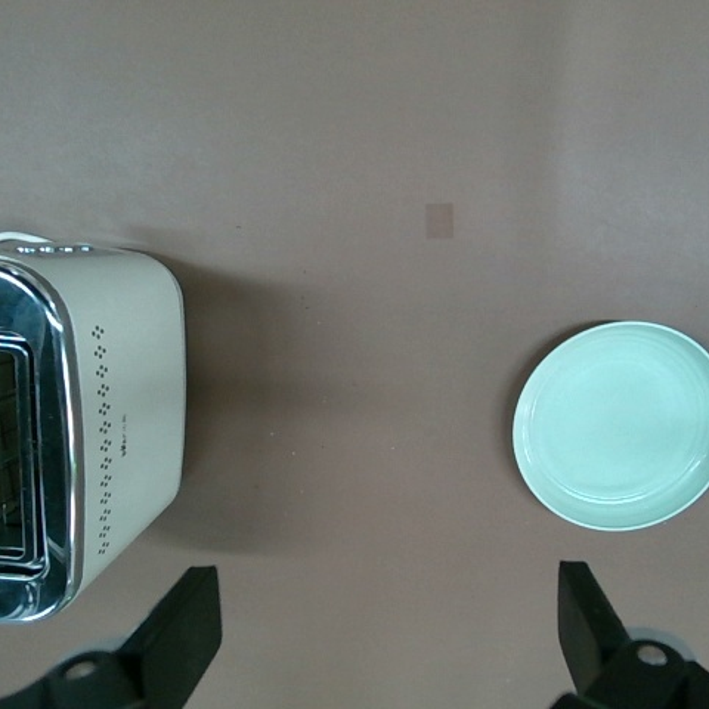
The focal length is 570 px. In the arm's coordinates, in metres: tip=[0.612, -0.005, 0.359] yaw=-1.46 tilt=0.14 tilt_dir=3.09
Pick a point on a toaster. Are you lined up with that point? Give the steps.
Toaster: pixel (55, 415)
Going straight down, the gripper lands at: (426, 339)
Error right in the picture ≈ -0.225 m
Error up in the picture ≈ -0.010 m
Picture right, in the arm's axes = (cos(yaw), sin(yaw)) = (cos(-1.46), sin(-1.46)) = (0.111, -0.994)
Picture up, in the arm's axes = (-sin(yaw), cos(yaw)) = (0.994, 0.111)
Move = error right × picture right + error up × picture up = -0.225 × (0.111, -0.994) + (-0.010) × (0.994, 0.111) = (-0.035, 0.223) m
New position = tip + move = (0.612, -0.005) + (-0.035, 0.223) = (0.577, 0.218) m
Distance to move = √((-0.035)² + 0.223²) = 0.226 m
Lined up (within 0.02 m)? 0.226 ≥ 0.02, so no
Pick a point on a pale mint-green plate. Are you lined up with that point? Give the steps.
Pale mint-green plate: pixel (624, 424)
Going straight down, the gripper lands at: (426, 339)
Error right in the picture ≈ 0.183 m
Error up in the picture ≈ -0.082 m
Picture right, in the arm's axes = (cos(yaw), sin(yaw)) = (cos(-1.46), sin(-1.46)) = (0.111, -0.994)
Picture up, in the arm's axes = (-sin(yaw), cos(yaw)) = (0.994, 0.111)
Move = error right × picture right + error up × picture up = 0.183 × (0.111, -0.994) + (-0.082) × (0.994, 0.111) = (-0.061, -0.191) m
New position = tip + move = (0.612, -0.005) + (-0.061, -0.191) = (0.551, -0.196) m
Distance to move = √((-0.061)² + (-0.191)²) = 0.201 m
Lined up (within 0.02 m)? 0.201 ≥ 0.02, so no
